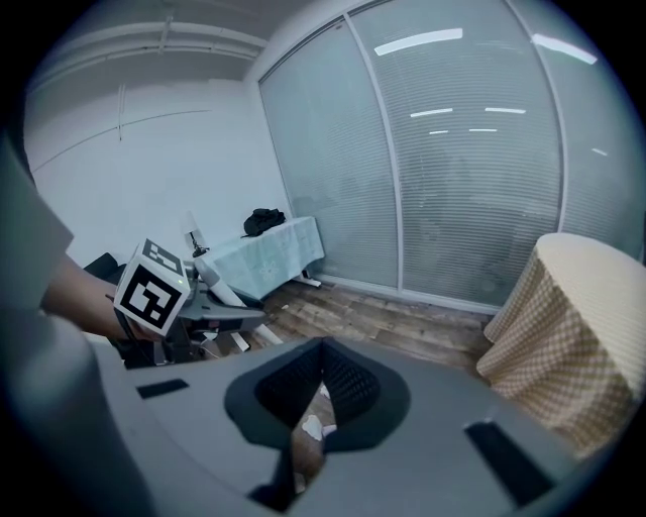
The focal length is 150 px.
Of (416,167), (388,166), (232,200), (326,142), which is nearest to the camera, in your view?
(416,167)

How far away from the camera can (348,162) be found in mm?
985

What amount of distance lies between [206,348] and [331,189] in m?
1.75

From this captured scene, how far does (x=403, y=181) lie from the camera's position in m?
0.85

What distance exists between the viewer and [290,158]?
49.17 inches

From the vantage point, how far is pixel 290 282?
6.208 feet

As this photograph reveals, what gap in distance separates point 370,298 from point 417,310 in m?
0.42

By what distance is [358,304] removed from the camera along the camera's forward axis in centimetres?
131.4

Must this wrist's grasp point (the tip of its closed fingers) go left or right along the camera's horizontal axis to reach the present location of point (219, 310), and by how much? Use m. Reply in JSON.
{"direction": "left", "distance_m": 0.130}

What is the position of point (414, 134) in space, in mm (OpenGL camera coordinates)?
(521, 741, -662)

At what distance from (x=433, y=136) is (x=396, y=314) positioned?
123.5 centimetres

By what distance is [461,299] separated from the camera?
36.63 inches

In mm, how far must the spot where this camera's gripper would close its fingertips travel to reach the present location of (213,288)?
169

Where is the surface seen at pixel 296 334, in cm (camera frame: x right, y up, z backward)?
(-23.2, -58.8, -113.9)

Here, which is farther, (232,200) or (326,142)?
(232,200)

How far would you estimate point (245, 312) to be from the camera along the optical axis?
0.643ft

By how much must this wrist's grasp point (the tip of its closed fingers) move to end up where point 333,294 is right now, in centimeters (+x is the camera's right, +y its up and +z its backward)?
(9.2, -28.2, -140.9)

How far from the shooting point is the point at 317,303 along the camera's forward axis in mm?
1439

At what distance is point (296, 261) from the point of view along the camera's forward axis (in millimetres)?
1315

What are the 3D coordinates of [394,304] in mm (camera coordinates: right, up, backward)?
(588, -368, -1209)

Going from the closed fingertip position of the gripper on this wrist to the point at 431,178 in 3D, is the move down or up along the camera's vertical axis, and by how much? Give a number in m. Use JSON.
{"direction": "up", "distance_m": 0.550}

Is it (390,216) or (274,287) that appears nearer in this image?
(390,216)

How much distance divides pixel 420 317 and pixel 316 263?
46.59 inches

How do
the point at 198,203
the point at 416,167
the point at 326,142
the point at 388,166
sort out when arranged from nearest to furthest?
the point at 416,167
the point at 388,166
the point at 326,142
the point at 198,203

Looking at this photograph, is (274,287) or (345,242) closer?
(274,287)

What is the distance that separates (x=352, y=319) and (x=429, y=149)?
50.43 inches

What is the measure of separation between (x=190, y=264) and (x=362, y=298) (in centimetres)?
135.6
